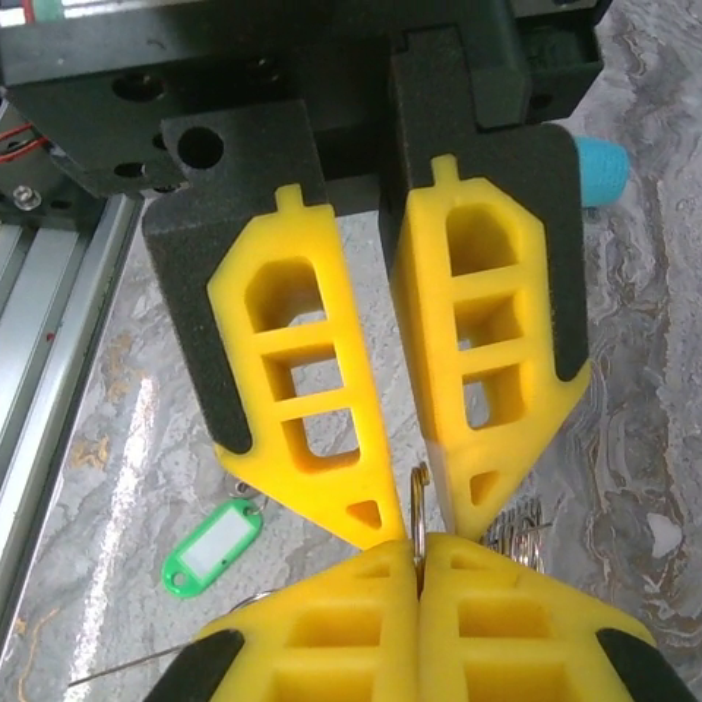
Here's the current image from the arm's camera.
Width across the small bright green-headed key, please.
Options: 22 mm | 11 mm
22 mm
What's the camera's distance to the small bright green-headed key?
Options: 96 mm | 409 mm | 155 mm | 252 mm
252 mm
